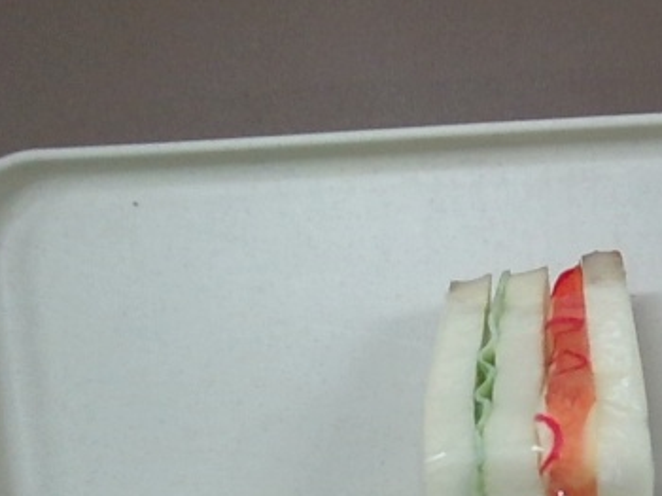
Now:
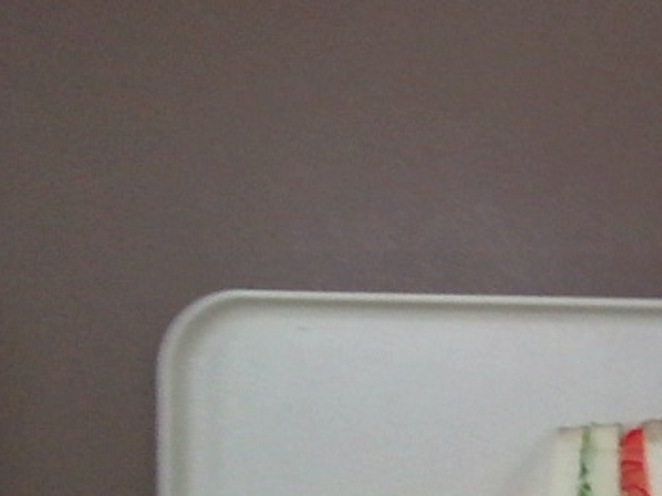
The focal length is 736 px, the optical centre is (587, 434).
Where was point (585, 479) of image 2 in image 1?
[488, 349]
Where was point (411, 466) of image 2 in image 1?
[289, 374]
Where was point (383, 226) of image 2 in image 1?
[222, 49]
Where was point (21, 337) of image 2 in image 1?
out of view
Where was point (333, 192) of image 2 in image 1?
[150, 6]
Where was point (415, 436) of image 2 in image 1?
[290, 333]
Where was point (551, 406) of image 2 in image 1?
[469, 278]
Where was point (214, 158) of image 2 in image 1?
out of view
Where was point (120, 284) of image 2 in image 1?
out of view
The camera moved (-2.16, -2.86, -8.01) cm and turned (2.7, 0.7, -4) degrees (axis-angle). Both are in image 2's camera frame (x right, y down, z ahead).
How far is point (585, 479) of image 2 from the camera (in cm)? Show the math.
In image 1: (488, 349)
Lens distortion: small
With the camera's turn undone = (488, 349) rotated by (-2.7, -0.7, 4) degrees = (484, 377)
Shift in y = 377 - 479 = -102 px
Pixels from centre = 377 - 434 = -57 px
Depth = (focal length * move down - pixels from centre * move ahead) / shift = (736 * (-2.86) - (-57) * (-8.01)) / (-102) = (-2104.96 - 456.57) / (-102) = -2561.53 / (-102) = 25.1 cm
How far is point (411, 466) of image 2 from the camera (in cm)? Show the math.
In image 1: (289, 374)
Lens distortion: small
With the camera's turn undone = (289, 374) rotated by (-2.7, -0.7, 4) degrees = (283, 388)
Shift in x = 283 - 411 = -128 px
Pixels from centre = 283 - 587 = -304 px
Depth = (focal length * move right - pixels from centre * move ahead) / shift = (736 * (-2.16) - (-304) * (-8.01)) / (-128) = (-1589.76 - 2435.04) / (-128) = -4024.8 / (-128) = 31.4 cm
